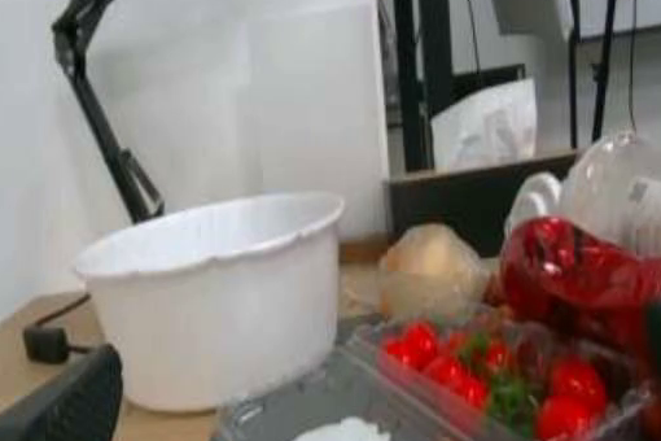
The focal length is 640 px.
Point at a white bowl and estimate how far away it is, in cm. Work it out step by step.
Location: (215, 298)
Opposite edges: (107, 336), (337, 266)
Size in the image = sqrt((337 - 107)**2 + (336 - 266)**2) = 240 px
Real size ~ 18.4 cm
Distance = focal length * real size / size in the image = 640 * 18.4 / 240 = 49.1 cm
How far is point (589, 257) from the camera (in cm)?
41.0
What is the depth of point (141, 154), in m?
0.82
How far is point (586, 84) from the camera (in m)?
2.78
